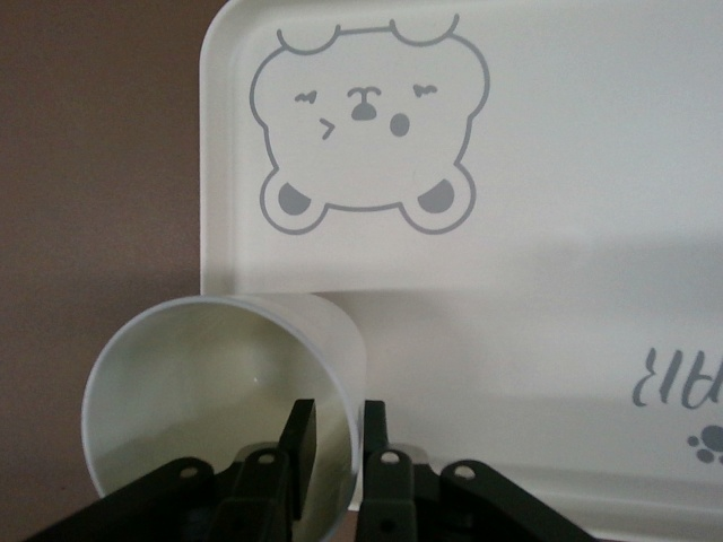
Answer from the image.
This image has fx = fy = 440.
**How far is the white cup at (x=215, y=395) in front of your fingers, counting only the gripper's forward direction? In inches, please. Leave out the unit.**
0.7

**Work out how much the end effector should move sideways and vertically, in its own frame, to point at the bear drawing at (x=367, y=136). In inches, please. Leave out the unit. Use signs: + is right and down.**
[0.4, -4.7]

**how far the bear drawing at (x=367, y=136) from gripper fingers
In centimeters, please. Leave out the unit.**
12.5

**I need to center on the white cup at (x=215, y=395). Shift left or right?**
left

